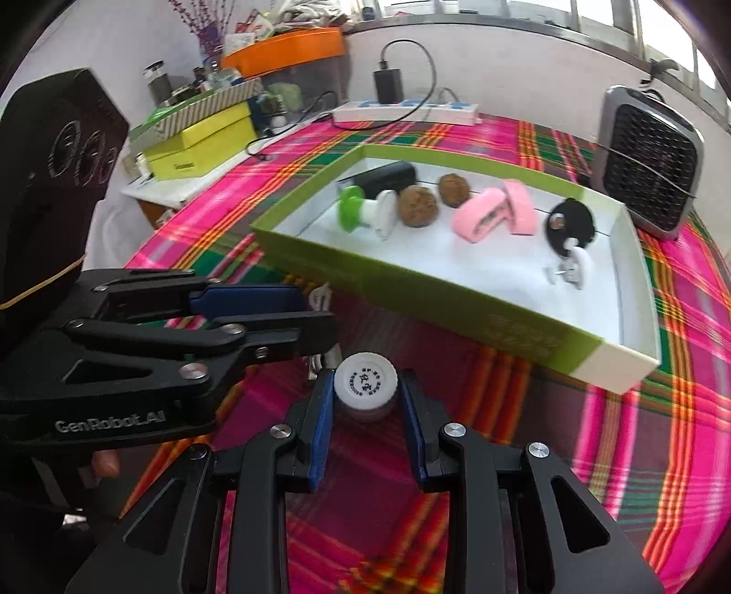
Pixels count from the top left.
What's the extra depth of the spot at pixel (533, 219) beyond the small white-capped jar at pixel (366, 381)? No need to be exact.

2 inches

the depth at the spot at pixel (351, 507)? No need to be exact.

4 inches

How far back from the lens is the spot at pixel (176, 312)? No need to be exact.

5 inches

